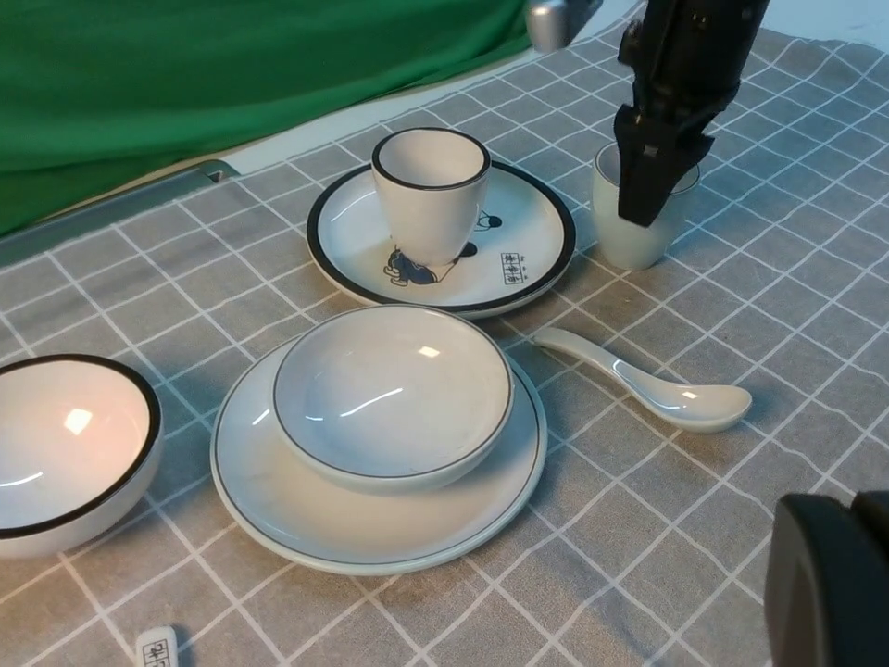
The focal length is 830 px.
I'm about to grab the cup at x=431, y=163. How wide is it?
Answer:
6.8 cm
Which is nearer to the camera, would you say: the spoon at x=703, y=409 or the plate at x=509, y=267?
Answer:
the spoon
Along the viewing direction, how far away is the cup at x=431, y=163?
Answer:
56.7 cm
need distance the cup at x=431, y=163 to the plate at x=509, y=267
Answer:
9.0 cm
